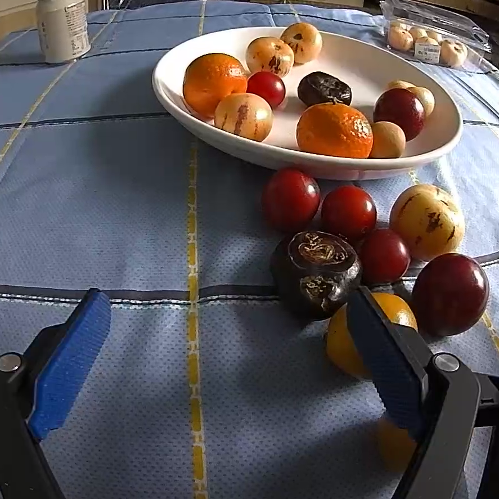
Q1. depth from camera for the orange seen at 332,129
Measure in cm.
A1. about 18.5 cm

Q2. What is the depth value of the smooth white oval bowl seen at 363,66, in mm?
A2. about 335 mm

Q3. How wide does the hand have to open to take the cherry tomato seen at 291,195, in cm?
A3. about 2.9 cm

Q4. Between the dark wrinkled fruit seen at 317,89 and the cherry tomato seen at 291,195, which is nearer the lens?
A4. the cherry tomato

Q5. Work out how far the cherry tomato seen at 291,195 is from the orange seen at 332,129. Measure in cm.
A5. about 4.7 cm

